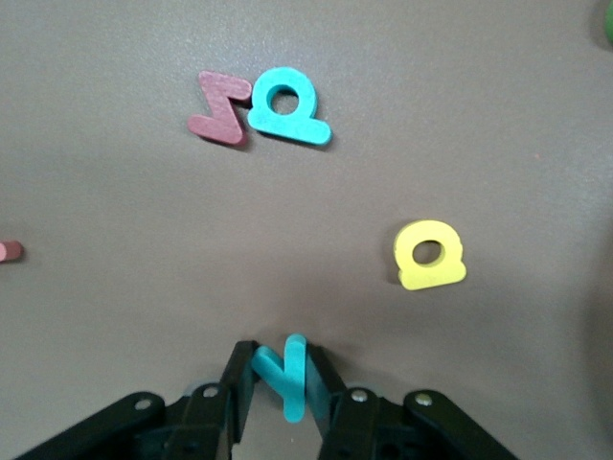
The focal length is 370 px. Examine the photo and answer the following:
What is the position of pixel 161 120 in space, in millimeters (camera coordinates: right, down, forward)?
(-60, -45, 150)

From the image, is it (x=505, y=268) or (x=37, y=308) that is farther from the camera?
(x=37, y=308)

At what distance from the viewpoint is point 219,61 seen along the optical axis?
0.474ft

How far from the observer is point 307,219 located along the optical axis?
148 mm

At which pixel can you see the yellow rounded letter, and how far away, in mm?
(428,254), 145 mm

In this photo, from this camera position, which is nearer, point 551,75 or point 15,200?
point 551,75

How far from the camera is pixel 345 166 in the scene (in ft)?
0.473

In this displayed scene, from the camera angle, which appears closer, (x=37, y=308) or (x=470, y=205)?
(x=470, y=205)

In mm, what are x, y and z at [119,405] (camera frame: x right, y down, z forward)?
(-57, 52, 110)

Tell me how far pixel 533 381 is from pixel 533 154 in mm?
89

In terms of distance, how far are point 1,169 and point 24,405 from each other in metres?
0.109

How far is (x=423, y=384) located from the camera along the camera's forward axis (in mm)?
151

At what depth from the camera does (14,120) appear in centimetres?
15.6

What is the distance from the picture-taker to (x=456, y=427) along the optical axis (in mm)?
100

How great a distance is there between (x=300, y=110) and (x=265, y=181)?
31mm

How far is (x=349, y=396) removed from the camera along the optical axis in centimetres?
11.3

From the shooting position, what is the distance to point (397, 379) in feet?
0.497

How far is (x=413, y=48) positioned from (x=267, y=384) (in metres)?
0.146
